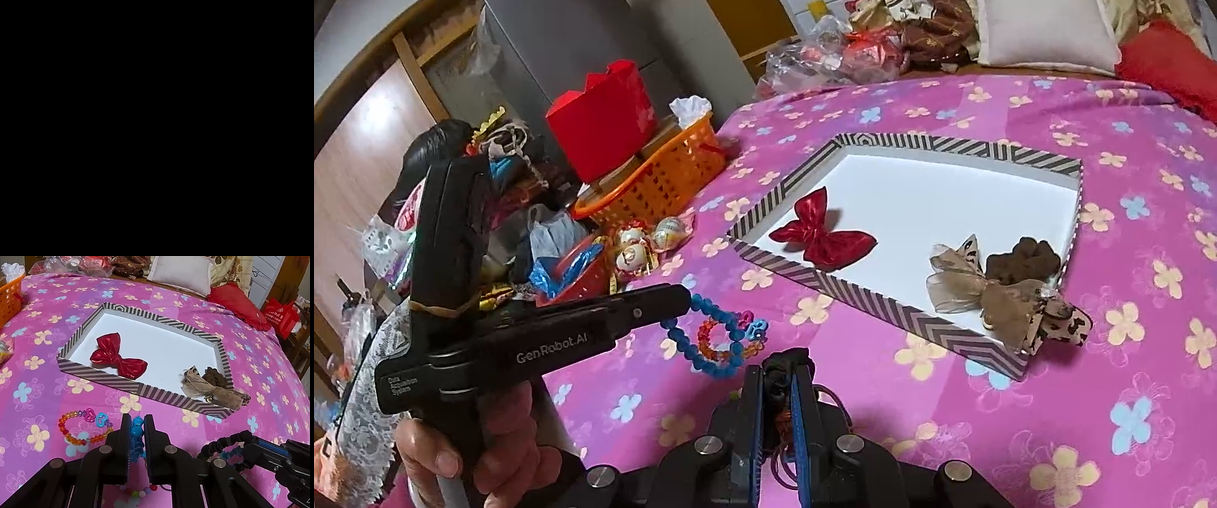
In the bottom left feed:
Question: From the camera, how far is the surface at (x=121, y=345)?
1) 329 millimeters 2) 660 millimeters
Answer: 1)

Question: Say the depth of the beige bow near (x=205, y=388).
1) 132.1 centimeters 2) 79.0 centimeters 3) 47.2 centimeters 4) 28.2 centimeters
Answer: 4)

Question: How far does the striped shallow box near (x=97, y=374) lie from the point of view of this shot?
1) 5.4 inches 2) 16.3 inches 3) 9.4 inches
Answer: 3)

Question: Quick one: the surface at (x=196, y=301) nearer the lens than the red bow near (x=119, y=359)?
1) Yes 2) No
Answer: 2)

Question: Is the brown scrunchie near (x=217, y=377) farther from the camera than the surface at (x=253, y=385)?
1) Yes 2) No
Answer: 2)

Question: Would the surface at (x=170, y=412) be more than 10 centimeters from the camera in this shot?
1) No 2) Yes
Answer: 2)

